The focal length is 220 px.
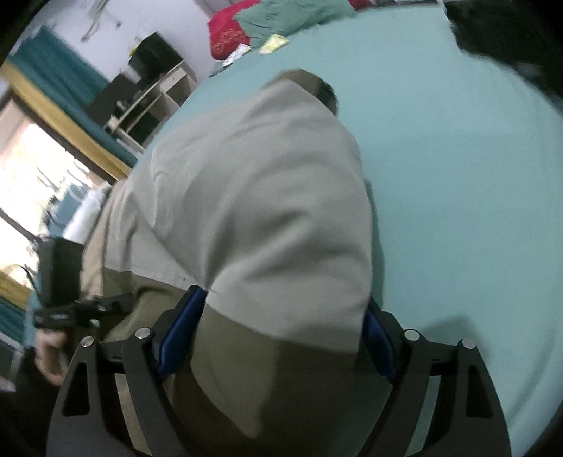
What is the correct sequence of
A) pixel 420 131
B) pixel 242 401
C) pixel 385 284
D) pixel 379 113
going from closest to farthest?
1. pixel 242 401
2. pixel 385 284
3. pixel 420 131
4. pixel 379 113

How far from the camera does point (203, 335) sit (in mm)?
82

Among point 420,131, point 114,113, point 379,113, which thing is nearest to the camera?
point 420,131

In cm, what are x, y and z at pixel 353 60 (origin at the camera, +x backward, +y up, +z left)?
(-27.1, 30.1, -12.8)

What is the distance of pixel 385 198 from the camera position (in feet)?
0.448

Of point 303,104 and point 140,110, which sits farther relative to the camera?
point 140,110

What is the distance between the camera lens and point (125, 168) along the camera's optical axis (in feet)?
4.318

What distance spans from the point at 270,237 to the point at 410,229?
0.092 meters

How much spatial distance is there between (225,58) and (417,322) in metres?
1.533

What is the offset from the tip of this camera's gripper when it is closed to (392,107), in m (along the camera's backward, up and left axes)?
(-0.046, 0.168, -0.115)

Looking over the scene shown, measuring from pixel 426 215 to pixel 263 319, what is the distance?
0.380 ft

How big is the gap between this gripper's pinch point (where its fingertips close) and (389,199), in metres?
0.095

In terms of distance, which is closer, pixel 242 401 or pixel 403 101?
pixel 242 401

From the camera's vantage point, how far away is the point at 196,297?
96 millimetres

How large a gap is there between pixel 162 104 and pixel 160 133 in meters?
1.053

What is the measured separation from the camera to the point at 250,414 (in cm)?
6.1

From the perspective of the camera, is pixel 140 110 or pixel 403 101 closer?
pixel 403 101

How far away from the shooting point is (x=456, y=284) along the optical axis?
0.088 metres

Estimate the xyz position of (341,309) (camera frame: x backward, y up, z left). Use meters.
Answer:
(-0.076, -0.029, -0.023)

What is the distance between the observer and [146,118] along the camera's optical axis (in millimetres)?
1487

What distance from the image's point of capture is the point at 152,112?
1.510 metres

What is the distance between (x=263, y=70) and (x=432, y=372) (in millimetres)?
668

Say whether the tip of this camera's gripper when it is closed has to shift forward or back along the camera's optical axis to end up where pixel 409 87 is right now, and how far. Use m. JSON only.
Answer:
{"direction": "forward", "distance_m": 0.047}

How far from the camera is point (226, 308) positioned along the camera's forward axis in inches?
3.20

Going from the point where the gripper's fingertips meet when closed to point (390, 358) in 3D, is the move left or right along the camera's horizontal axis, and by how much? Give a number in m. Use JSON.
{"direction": "right", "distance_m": 0.039}

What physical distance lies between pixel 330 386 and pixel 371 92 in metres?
0.281

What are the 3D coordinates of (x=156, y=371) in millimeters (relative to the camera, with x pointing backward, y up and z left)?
(-56, -49, 44)
